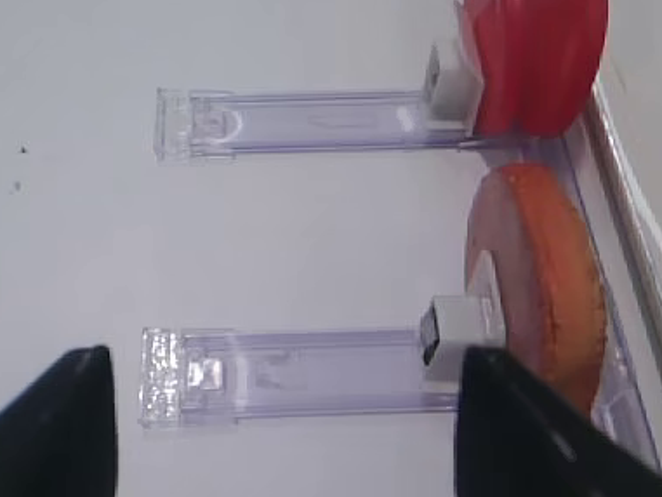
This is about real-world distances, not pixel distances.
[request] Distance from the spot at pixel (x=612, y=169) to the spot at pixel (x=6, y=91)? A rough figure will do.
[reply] Roughly 11 in
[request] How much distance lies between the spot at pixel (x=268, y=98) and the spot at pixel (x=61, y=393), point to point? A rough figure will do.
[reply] Roughly 13 in
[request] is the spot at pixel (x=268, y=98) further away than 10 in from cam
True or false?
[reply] True
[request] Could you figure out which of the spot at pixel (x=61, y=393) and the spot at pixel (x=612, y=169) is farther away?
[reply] The spot at pixel (x=612, y=169)
